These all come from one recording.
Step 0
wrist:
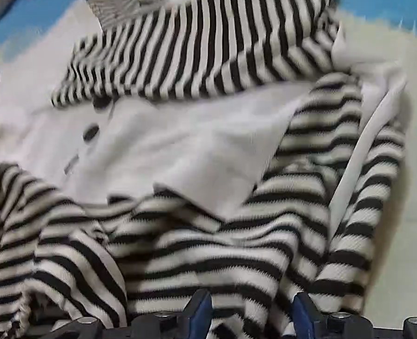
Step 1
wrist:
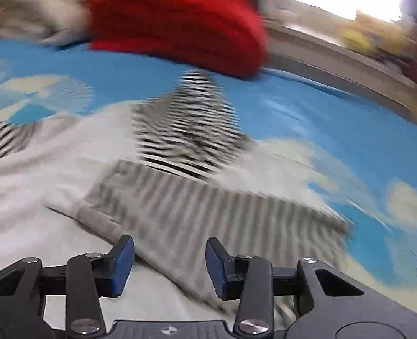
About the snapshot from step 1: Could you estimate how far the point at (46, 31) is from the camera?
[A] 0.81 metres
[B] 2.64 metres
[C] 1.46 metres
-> A
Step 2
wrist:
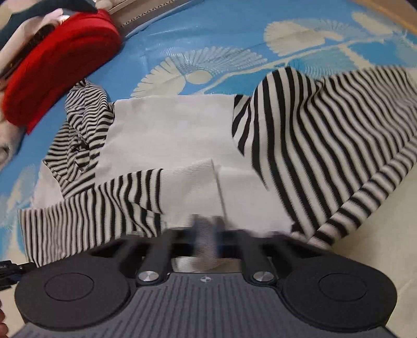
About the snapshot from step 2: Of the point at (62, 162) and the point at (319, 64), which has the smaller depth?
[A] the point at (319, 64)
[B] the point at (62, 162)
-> A
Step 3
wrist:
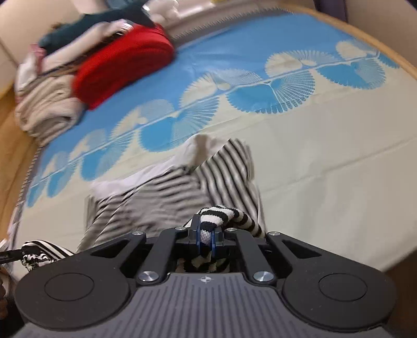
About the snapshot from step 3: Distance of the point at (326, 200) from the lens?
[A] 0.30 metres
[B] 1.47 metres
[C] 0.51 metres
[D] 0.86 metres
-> A
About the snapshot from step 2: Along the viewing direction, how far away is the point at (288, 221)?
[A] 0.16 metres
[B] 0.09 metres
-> A
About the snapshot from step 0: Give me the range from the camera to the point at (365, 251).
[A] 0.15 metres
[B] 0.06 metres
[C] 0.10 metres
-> A
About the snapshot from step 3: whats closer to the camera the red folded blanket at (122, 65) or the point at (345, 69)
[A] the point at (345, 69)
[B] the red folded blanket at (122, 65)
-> A
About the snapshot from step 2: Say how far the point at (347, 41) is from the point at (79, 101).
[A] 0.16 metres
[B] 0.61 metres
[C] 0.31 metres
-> B
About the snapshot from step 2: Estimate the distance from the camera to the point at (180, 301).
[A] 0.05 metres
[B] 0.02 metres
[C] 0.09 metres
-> A
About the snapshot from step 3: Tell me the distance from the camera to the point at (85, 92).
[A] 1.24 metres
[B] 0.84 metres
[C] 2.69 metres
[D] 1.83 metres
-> B
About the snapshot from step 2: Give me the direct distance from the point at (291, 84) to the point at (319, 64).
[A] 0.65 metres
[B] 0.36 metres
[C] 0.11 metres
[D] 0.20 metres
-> C
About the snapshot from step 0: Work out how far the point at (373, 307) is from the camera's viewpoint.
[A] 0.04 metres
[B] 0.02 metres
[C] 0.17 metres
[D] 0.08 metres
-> C
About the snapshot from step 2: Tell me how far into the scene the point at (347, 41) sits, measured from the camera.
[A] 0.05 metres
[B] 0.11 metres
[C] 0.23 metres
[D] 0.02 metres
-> C
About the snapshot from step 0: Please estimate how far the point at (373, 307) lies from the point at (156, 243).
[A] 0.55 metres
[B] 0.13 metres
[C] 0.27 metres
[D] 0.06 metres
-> B
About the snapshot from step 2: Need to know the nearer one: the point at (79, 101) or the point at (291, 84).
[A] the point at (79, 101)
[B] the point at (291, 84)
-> B
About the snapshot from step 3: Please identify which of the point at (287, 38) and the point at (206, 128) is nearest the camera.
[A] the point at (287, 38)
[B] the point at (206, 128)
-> B
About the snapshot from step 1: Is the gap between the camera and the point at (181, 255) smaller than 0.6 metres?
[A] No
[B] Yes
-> B
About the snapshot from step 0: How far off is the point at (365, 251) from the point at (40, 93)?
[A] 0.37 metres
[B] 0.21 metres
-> A
